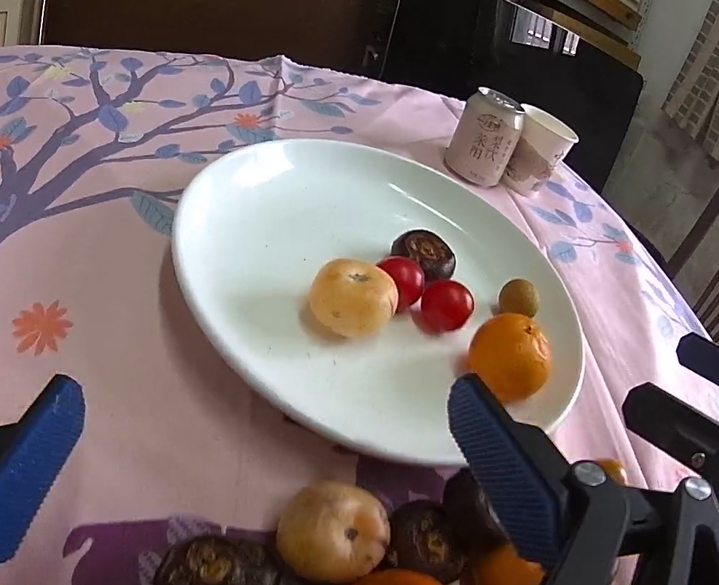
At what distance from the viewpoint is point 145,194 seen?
266 mm

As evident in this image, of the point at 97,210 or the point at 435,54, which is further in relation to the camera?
the point at 435,54

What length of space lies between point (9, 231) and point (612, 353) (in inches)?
16.87

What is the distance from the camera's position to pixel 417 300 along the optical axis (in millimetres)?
255

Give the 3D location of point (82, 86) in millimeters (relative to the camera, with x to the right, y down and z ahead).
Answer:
(-265, -203, 345)

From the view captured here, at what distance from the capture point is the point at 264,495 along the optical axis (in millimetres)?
167

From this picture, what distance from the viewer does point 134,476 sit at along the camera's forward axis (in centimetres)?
15.0

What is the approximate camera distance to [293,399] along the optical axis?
0.529ft

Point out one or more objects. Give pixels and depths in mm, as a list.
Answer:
- white plate (272, 211): 281 mm
- orange (510, 354): 214 mm
- paper cup (540, 146): 424 mm
- drink can (483, 134): 411 mm
- dark brown fruit (425, 254): 273 mm
- tan round fruit (352, 296): 212 mm

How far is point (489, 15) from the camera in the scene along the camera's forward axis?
98.1cm

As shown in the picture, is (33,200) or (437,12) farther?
(437,12)

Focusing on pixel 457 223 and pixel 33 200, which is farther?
pixel 457 223

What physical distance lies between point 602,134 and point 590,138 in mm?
60

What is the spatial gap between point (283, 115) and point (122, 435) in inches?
13.55

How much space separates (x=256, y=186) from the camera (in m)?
0.280

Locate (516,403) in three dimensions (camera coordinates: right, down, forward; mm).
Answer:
(86, 60, 227)

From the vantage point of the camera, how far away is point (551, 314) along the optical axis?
0.935ft

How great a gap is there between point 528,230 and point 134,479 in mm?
383
